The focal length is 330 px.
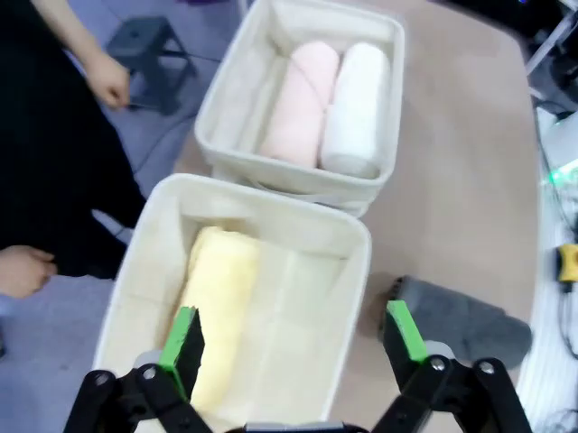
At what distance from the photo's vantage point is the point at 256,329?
1.279 ft

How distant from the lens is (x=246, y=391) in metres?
0.366

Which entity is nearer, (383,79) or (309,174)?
(309,174)

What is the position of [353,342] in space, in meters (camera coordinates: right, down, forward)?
(0.082, 0.151, 0.387)

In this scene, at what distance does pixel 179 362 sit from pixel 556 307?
2.547ft

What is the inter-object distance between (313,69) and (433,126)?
21.2cm

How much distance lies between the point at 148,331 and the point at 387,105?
39.6 centimetres

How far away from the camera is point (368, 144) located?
363 mm

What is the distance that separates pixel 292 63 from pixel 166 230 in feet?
0.986

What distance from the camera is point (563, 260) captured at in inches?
20.98

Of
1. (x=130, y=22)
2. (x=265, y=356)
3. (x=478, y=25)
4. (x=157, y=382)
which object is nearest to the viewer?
(x=157, y=382)

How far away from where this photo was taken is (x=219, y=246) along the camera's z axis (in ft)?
1.157

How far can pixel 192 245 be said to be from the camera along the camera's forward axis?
0.403 meters

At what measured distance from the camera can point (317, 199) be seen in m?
0.389

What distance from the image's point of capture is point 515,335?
0.317 meters

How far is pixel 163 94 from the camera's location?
1393 millimetres

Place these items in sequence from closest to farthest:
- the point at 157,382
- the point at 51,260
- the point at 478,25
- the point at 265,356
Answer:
the point at 157,382, the point at 265,356, the point at 51,260, the point at 478,25

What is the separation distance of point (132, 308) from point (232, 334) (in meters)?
0.118

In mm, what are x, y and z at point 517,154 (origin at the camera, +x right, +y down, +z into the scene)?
(404, -118, 470)

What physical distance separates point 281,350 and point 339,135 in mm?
268

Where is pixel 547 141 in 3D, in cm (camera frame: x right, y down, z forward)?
(64.9, -20.2, 62.1)

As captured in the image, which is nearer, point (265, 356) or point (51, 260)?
point (265, 356)

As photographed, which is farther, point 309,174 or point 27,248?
point 27,248
